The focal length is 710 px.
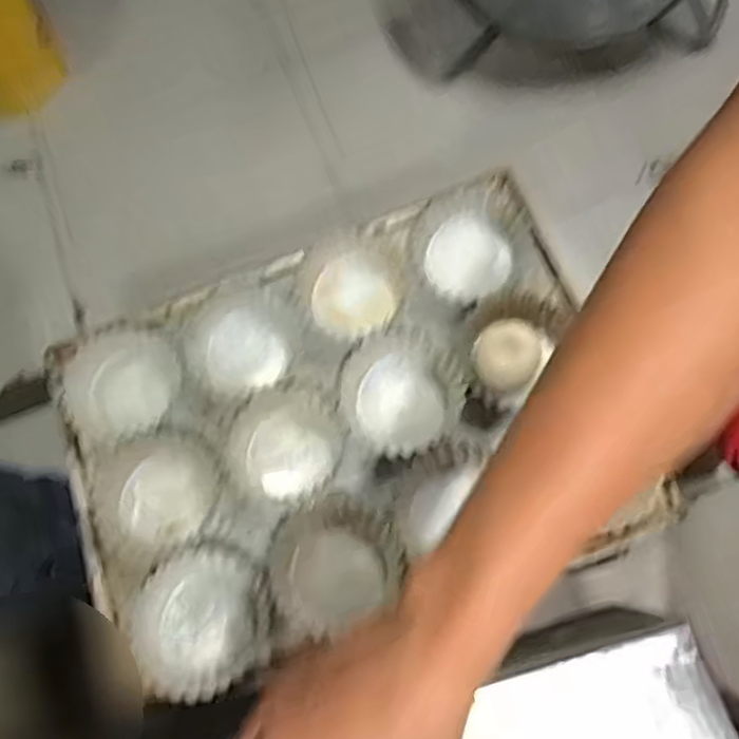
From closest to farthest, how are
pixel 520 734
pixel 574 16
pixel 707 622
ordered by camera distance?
pixel 520 734
pixel 707 622
pixel 574 16

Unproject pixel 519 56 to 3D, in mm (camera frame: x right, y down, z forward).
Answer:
(330, -687, 1566)

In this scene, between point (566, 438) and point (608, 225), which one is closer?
point (566, 438)

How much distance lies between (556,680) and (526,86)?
4.881ft

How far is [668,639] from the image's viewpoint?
41.6 centimetres

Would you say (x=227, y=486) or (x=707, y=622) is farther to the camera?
(x=707, y=622)

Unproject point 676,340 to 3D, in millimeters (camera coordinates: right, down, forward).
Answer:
(126, -12, 294)

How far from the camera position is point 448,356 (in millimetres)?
585

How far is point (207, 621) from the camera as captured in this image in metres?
0.552

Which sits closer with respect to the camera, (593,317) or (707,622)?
(593,317)

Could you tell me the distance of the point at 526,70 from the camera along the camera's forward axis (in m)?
1.580

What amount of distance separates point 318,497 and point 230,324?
0.169 m

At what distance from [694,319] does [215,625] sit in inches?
16.62

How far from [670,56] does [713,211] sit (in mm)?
1480

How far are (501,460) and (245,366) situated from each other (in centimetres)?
33.8

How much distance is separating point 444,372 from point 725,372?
316mm

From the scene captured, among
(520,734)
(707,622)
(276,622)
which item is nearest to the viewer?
(520,734)

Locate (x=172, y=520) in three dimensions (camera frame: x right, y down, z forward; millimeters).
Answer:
(-160, 123, 580)

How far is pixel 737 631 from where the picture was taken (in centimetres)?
112.3

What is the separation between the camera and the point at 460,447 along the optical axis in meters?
0.561

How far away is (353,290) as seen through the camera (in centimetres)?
62.9

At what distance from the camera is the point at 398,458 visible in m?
0.564

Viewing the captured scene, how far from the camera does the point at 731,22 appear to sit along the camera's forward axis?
1456 millimetres
